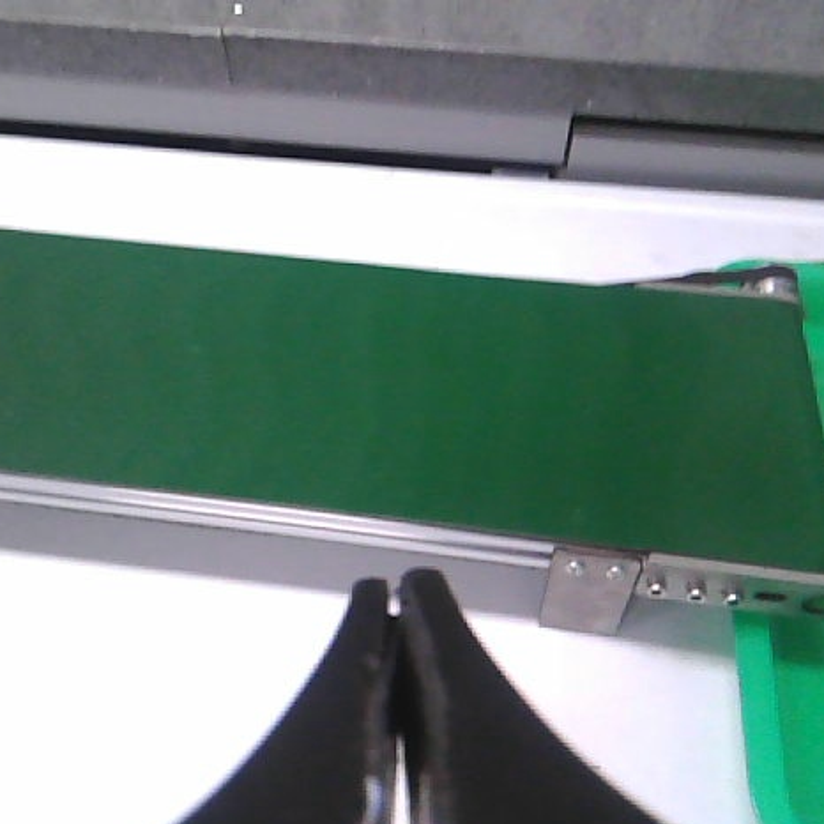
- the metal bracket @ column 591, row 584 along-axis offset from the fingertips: 0.21 m
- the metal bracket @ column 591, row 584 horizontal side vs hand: right
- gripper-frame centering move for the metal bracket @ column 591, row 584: right: 0.08 m; down: 0.12 m
